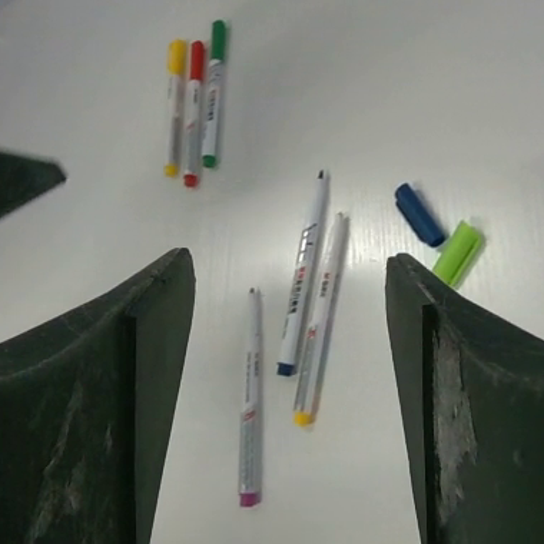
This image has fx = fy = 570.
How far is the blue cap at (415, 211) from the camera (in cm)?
34.2
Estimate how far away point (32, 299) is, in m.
0.543
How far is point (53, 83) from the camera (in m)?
0.664
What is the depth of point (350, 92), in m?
0.394
